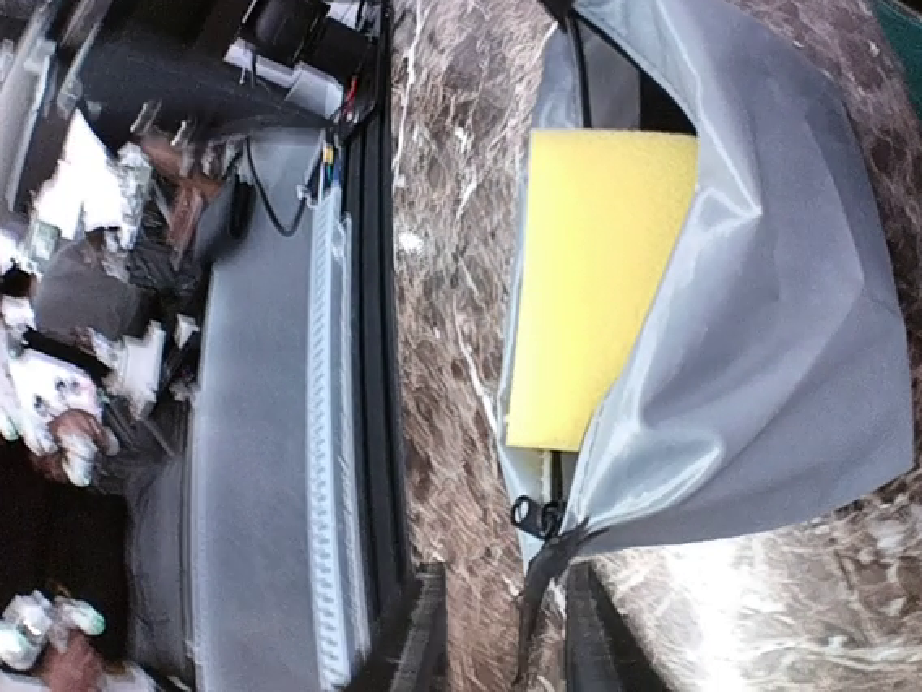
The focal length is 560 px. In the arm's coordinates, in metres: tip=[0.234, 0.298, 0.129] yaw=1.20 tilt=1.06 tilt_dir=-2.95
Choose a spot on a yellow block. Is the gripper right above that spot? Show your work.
Yellow block: at (607, 192)
Going straight down, the gripper lands at: (739, 541)
Gap right in the image ≈ 0.010 m, after correcting for the viewing angle (in raw pixels, the point is left of the landing spot)
Gap up in the image ≈ 0.092 m
Image right, in the arm's axes = (cos(yaw), sin(yaw)) = (cos(1.20), sin(1.20)) = (0.362, 0.932)
Image up, in the arm's axes = (-sin(yaw), cos(yaw)) = (-0.932, 0.362)
Move = gap right · image right + gap up · image up = 0.010 · (0.362, 0.932) + 0.092 · (-0.932, 0.362) = (-0.082, 0.043) m
Target = tip + move = (0.234, 0.298) + (-0.082, 0.043) = (0.152, 0.341) m
Distance to move = √((-0.082)² + 0.043²) = 0.093 m
Lined up (within 0.02 m)? 0.093 ≥ 0.02, so no
